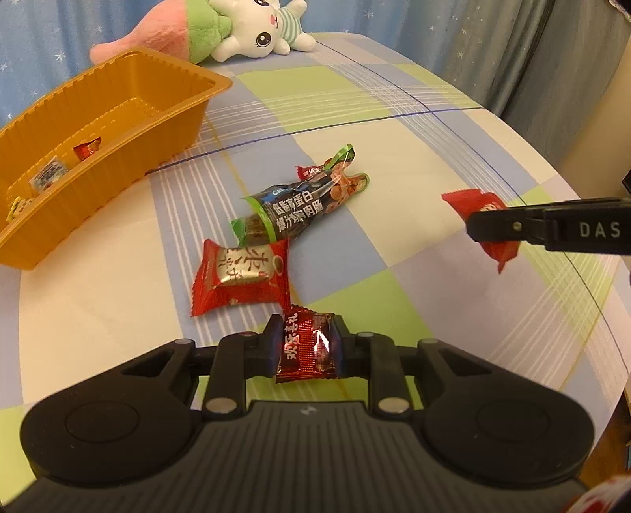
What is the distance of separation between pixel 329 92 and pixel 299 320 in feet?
1.082

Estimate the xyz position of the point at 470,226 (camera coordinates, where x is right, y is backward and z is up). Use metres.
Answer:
(0.105, -0.169, 0.015)

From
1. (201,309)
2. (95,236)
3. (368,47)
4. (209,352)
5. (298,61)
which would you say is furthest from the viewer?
(368,47)

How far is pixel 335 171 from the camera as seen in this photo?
0.715ft

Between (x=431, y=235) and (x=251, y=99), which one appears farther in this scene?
(x=251, y=99)

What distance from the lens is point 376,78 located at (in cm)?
41.3

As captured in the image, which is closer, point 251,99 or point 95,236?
point 95,236

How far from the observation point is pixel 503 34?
30.43 inches

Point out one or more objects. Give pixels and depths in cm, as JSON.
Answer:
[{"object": "plush rabbit", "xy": [260, 29], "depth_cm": 37.2}, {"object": "red-and-gold packet", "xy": [240, 276], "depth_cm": 16.3}, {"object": "dark red candy packet", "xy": [307, 347], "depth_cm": 13.8}, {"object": "orange tray", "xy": [165, 115], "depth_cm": 19.1}, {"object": "small red packet", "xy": [310, 170], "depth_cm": 23.7}]

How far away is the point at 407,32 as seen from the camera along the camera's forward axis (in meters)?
0.738

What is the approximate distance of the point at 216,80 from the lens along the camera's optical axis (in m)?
0.225

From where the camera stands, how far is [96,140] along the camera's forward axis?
233mm

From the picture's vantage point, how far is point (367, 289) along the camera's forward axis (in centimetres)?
20.0

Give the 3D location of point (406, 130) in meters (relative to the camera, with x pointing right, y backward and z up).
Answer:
(0.121, -0.329, 0.149)

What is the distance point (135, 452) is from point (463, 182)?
1.108ft

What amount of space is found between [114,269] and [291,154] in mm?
190

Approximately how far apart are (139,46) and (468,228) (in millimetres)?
426

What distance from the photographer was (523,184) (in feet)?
0.997
